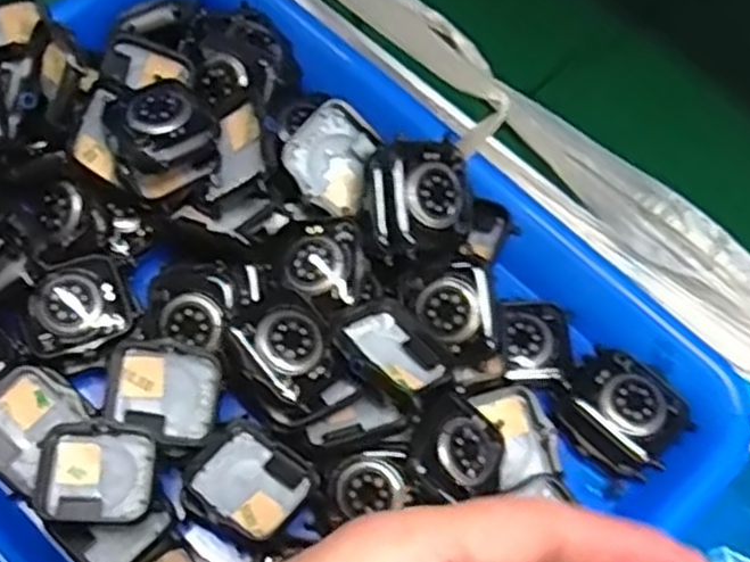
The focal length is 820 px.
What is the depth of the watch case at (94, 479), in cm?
29.9
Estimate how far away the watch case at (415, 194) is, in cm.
32.2
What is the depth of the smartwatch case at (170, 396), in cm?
31.3
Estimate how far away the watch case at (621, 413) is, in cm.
32.2
